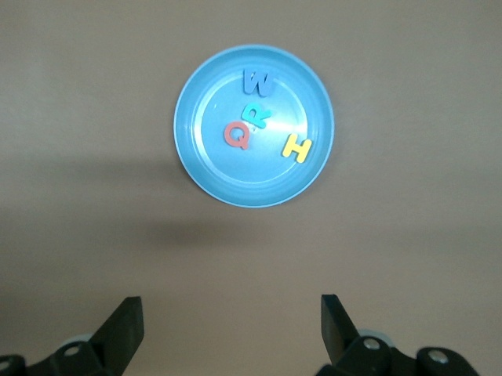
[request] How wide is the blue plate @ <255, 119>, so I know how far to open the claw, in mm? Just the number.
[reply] 196
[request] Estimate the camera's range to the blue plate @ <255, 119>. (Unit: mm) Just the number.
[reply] 383
